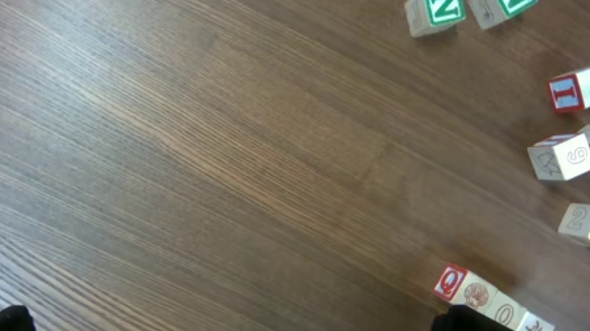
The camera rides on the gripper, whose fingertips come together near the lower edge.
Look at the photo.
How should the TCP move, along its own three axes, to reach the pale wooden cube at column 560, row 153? 254 mm to the right, 56 mm down and 238 mm forward
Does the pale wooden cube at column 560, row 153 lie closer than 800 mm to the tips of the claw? Yes
